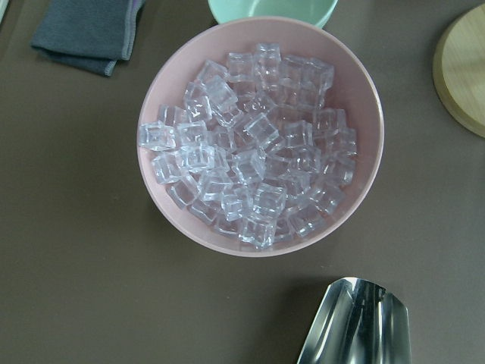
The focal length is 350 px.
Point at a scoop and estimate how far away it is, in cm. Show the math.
Location: (359, 326)
Edge pixels: (314, 320), (407, 320)
Size in the image = 407 - 314 = 93 px
Actual size ~ 8.1 cm
Depth = focal length * actual size / size in the image = 350 * 8.1 / 93 = 30.5 cm
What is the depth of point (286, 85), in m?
0.332
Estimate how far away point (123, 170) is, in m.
0.405
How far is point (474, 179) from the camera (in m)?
0.338
